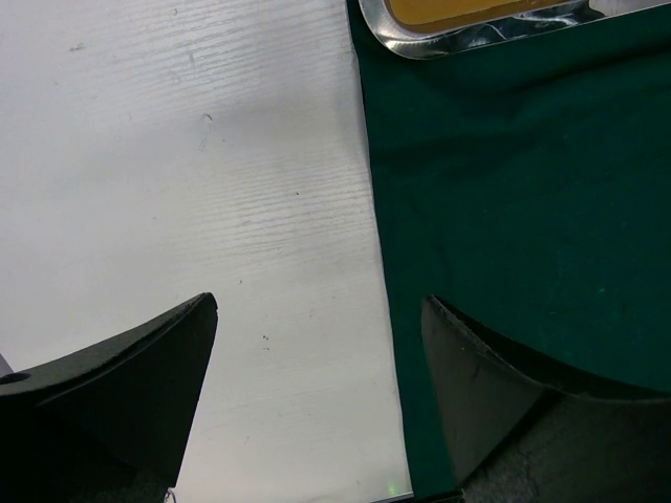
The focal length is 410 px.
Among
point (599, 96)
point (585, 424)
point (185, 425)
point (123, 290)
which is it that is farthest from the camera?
point (123, 290)

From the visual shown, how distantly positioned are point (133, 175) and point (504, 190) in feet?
0.779

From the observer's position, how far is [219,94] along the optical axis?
0.766 ft

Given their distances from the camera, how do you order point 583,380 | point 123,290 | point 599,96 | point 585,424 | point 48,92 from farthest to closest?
1. point 123,290
2. point 599,96
3. point 48,92
4. point 583,380
5. point 585,424

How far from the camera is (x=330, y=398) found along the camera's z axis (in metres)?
0.348

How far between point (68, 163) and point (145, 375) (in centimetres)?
20.3

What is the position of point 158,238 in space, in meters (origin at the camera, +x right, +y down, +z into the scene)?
(-0.114, -0.012, 0.268)

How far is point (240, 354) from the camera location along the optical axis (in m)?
0.317

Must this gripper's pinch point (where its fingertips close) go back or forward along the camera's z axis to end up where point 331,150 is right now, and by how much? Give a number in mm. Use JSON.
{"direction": "forward", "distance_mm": 105}

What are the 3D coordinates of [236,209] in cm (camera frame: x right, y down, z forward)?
(-6.2, -3.0, 26.5)

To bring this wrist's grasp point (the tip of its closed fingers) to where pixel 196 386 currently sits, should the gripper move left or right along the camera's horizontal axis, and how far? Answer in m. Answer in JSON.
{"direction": "left", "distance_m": 0.038}

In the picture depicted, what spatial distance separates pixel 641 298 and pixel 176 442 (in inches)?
14.36

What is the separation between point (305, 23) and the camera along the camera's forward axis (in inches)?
8.74

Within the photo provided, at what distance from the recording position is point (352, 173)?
26.3 centimetres

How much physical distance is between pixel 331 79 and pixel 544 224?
0.179m

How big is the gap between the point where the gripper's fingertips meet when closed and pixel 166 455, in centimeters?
6.8

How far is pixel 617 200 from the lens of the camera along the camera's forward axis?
288 millimetres

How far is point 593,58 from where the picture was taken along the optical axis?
0.238 meters

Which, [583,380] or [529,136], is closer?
[583,380]

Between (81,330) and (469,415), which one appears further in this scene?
(81,330)

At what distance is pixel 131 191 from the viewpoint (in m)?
0.253

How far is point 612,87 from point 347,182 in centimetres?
17.0

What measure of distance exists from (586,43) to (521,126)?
0.182ft

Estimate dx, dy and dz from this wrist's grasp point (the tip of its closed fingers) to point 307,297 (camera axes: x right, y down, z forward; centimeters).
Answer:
(-1.4, 1.3, 15.1)

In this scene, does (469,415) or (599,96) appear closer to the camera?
(469,415)

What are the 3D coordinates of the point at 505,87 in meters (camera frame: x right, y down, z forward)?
(0.101, -0.099, 0.239)

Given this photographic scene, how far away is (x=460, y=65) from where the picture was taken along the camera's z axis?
0.763ft
